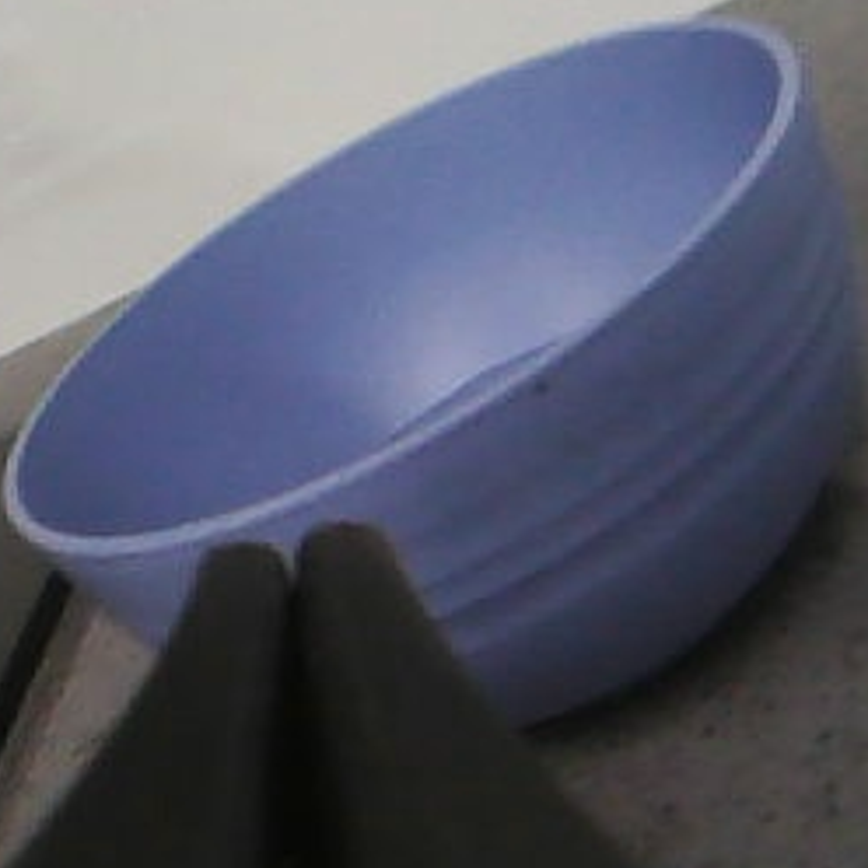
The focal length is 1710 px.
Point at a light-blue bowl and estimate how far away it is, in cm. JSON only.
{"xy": [558, 215], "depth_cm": 34.5}
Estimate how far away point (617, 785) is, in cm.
25.5
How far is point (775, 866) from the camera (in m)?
0.225
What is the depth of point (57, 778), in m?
0.346
